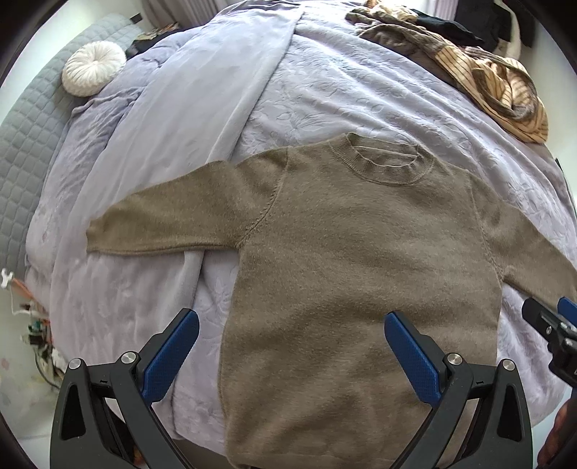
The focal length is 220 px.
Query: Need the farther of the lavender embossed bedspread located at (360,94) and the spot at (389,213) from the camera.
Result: The lavender embossed bedspread located at (360,94).
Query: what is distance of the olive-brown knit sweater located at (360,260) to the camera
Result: About 277 mm.
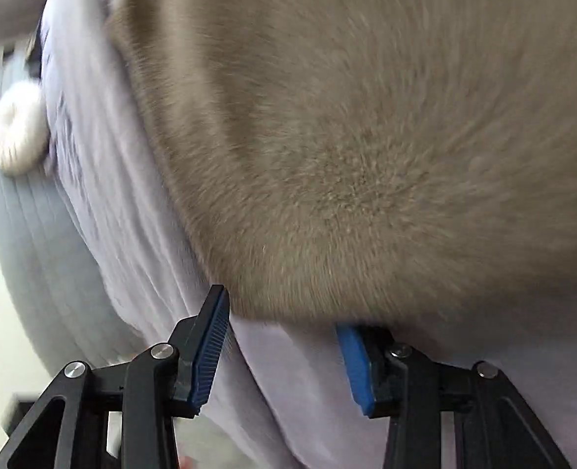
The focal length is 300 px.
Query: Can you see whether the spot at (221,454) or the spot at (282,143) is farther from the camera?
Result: The spot at (221,454).
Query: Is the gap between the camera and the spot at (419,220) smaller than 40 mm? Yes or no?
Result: No.
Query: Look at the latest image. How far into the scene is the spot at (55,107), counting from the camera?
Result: About 677 mm.
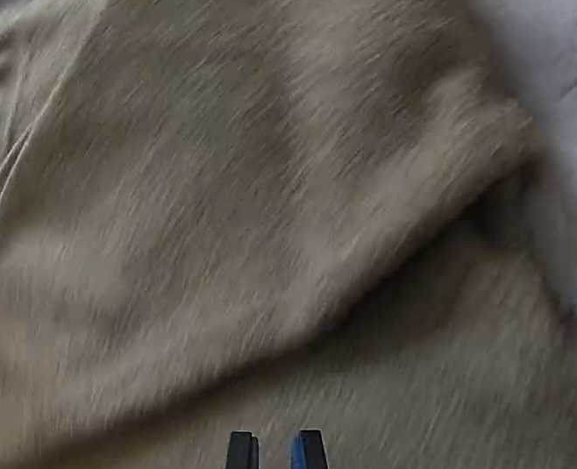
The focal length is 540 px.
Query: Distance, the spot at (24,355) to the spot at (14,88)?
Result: About 128 mm.
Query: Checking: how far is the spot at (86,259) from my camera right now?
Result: About 195 mm.
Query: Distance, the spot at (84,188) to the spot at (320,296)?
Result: About 112 mm.
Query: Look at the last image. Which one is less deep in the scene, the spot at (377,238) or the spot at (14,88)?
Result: The spot at (377,238).
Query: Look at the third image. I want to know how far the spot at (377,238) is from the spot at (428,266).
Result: About 13 mm.
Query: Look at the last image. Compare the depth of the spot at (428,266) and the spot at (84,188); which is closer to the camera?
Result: The spot at (428,266).
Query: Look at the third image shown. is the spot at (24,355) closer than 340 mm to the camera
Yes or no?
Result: Yes.
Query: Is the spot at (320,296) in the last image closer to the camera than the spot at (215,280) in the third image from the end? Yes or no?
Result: Yes.
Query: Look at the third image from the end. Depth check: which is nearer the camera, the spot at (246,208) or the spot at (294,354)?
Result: The spot at (294,354).
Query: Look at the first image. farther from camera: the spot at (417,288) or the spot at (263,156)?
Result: The spot at (263,156).
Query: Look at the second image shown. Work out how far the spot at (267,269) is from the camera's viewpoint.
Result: About 118 mm.
